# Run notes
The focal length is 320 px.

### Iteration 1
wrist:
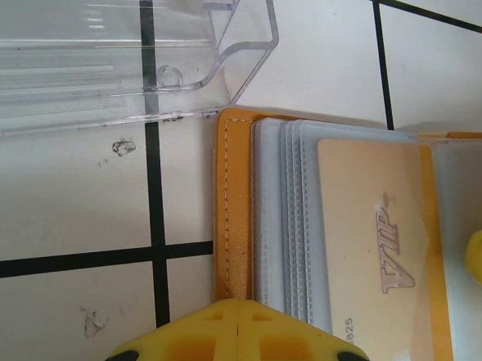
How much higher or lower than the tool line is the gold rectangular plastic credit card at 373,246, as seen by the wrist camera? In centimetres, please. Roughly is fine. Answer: up: 1
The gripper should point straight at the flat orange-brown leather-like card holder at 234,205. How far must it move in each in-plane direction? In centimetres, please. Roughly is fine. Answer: left: 0 and up: 3

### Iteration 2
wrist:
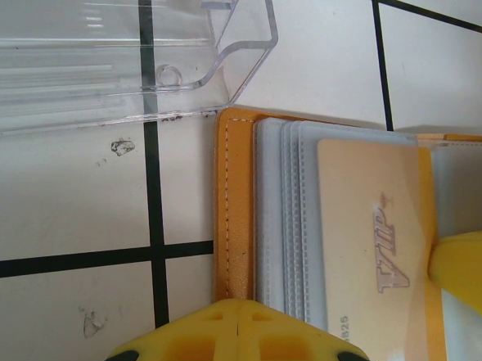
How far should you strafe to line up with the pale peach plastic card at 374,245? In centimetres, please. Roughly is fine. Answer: right: 5
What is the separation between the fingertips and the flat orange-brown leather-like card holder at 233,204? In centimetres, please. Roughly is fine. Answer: 3

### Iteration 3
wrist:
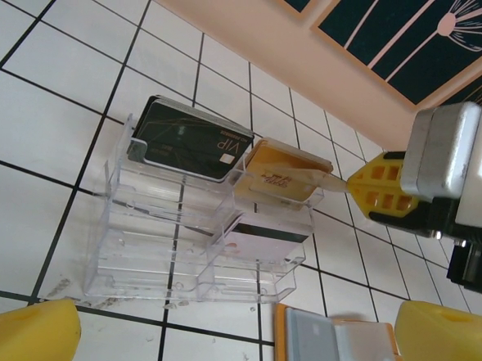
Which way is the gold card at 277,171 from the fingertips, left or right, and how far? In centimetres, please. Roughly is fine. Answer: right: 4
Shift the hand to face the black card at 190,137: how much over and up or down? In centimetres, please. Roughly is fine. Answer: left: 3 and up: 0
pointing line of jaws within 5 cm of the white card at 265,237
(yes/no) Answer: no
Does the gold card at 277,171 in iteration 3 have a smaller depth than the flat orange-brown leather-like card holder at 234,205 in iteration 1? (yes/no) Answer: no
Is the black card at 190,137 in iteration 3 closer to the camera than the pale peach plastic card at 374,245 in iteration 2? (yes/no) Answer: no
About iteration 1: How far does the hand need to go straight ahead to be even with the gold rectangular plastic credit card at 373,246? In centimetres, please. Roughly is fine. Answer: 2
